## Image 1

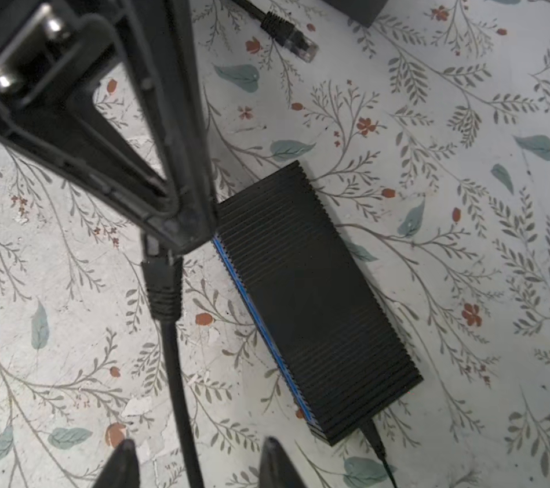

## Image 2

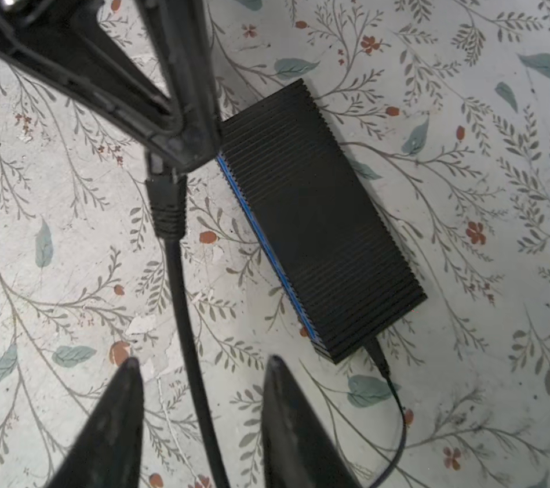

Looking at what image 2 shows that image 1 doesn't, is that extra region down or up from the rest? down
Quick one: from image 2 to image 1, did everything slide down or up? down
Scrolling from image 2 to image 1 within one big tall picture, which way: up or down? up
